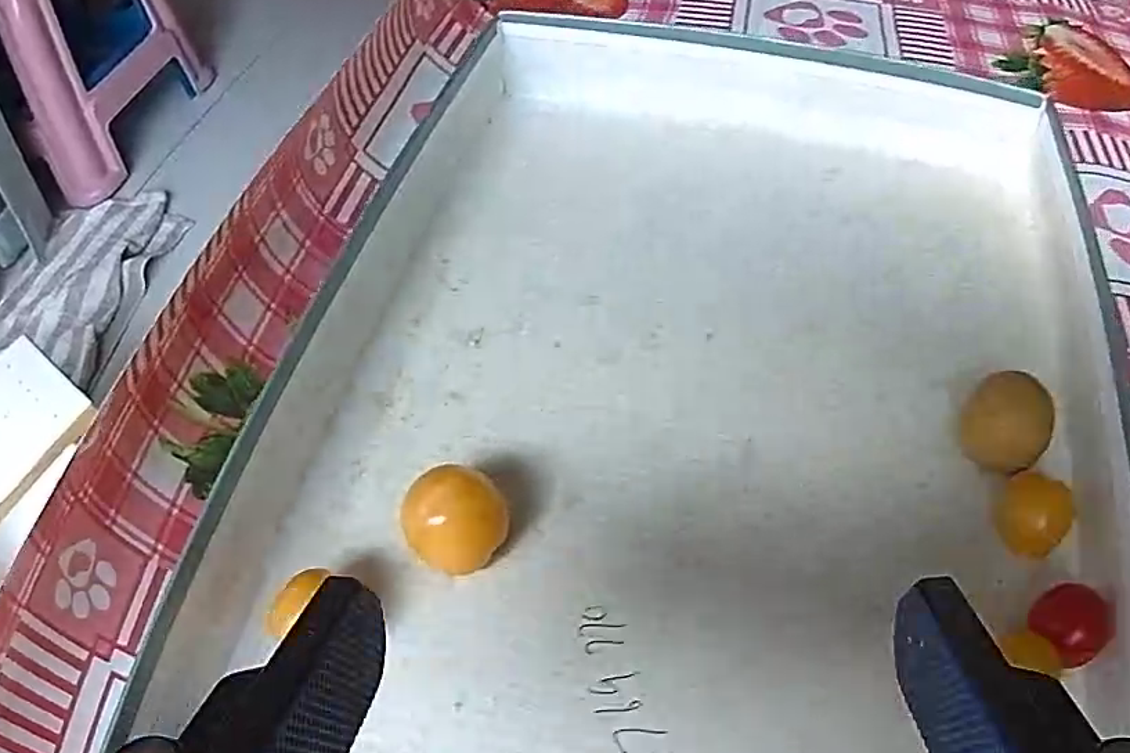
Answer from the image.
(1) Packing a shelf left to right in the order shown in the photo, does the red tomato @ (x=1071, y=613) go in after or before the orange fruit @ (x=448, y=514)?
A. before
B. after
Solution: B
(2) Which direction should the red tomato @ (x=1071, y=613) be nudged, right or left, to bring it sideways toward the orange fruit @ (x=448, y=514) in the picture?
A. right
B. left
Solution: B
